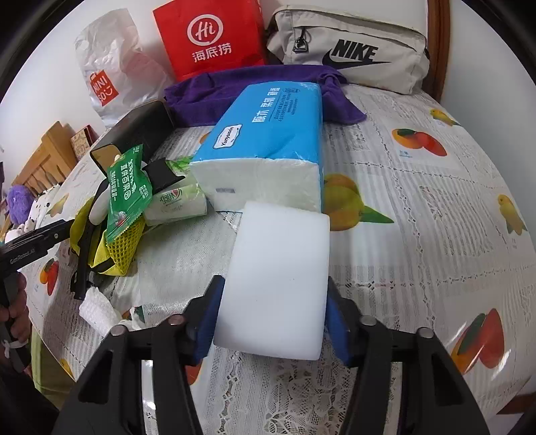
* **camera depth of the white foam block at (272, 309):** 9.2 cm
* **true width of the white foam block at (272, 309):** 5.0 cm
